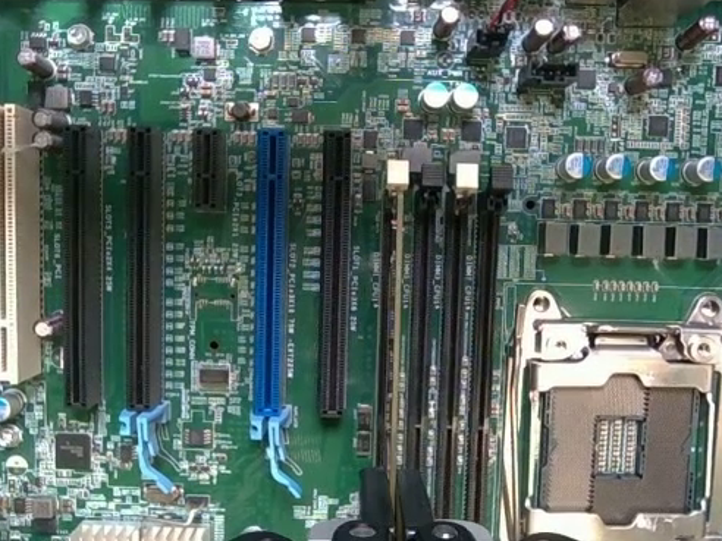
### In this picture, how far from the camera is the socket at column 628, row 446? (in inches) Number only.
7.7

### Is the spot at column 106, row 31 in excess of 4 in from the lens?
yes

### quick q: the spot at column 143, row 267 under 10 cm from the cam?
no

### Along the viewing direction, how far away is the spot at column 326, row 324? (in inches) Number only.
7.3

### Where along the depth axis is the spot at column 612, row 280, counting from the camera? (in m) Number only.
0.194

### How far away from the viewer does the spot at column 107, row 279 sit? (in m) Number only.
0.189

